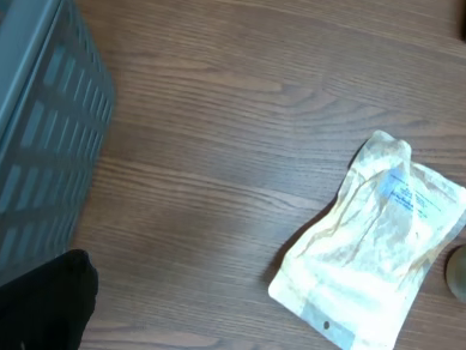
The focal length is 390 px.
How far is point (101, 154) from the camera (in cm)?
41.7
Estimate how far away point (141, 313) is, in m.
0.401
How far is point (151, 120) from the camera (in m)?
0.429
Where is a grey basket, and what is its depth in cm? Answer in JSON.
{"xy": [8, 86], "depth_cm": 15.7}
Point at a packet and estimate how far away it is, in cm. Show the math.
Pixel: (357, 264)
Opposite edges: (328, 213), (422, 280)
Size in the image = sqrt((422 - 328)**2 + (280 - 213)**2) = 115 px
Physical size ~ 12.2 cm
Distance = focal length * physical size / size in the image = 390 * 12.2 / 115 = 41.4 cm
